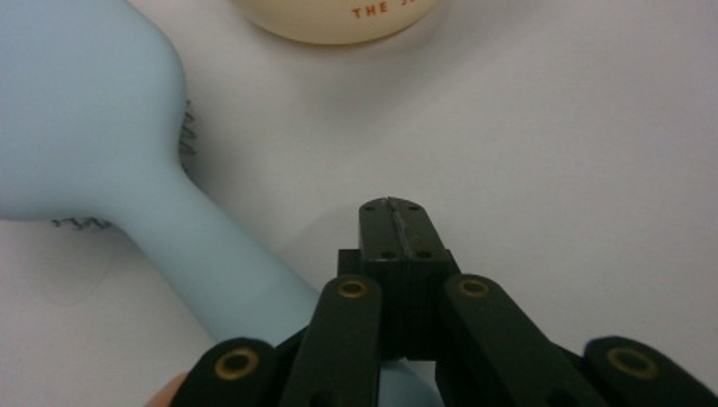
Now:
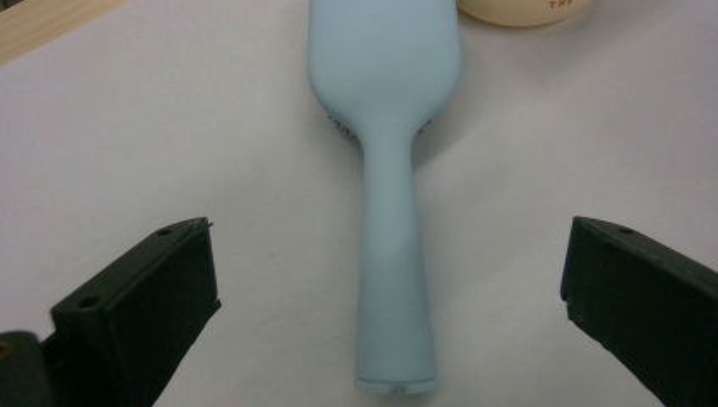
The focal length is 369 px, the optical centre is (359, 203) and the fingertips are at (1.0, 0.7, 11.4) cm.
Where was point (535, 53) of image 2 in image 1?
[360, 80]
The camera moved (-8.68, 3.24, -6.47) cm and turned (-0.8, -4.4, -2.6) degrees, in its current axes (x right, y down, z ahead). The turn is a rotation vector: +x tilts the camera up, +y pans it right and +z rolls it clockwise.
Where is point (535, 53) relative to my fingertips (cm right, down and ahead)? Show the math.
Match in image 1: (360, 80)
Lens distortion: small
Without the rotation = (360, 80) rotated by (0.8, 4.4, 2.6) degrees = (394, 75)
Disparity in x = 394 − 535 = -141 px
Pixels from centre = 394 − 359 = 35 px
Depth = (focal length × move right − pixels from centre × move ahead) ÷ disparity = (369 × (-8.68) − 35 × (-6.47)) ÷ (-141) = (-3202.92 − (-226.45)) ÷ (-141) = -2976.47 ÷ (-141) = 21.1 cm
Right of the camera ≈ 10.2 cm
Down from the camera ≈ -8.7 cm
From the fingertips = (right, down, depth) − fingertips = (10.2, -8.7, 21.1) − (1.0, 0.7, 11.4) = (9.2, -9.4, 9.7) cm
Between the fingers? no
